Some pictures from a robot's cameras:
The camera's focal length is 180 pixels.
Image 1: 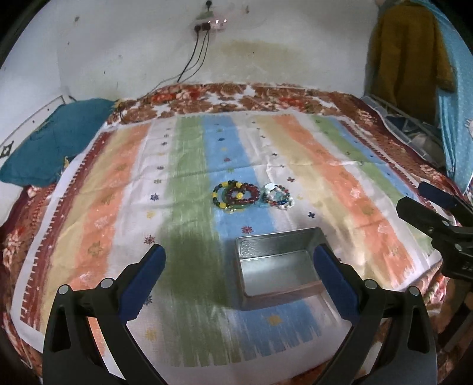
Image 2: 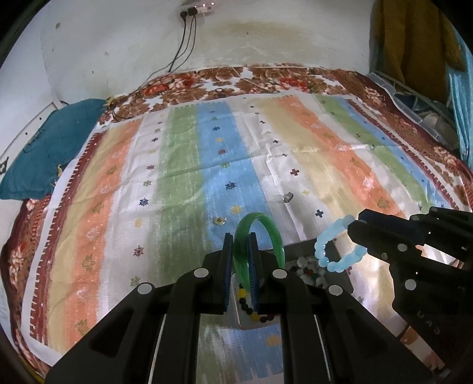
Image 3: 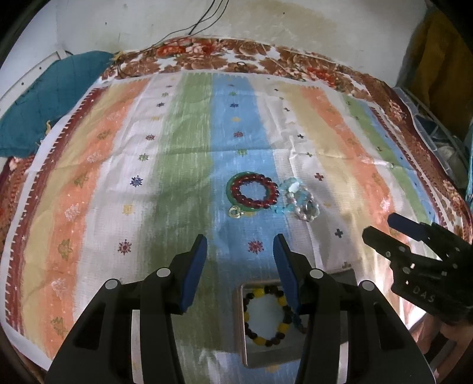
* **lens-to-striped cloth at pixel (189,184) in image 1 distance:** 42.5 cm.
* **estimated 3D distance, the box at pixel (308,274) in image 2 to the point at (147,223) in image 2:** 29.1 cm.
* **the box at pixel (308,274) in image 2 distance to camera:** 23.7 cm.
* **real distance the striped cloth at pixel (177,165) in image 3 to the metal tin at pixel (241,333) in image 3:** 27.4 cm.
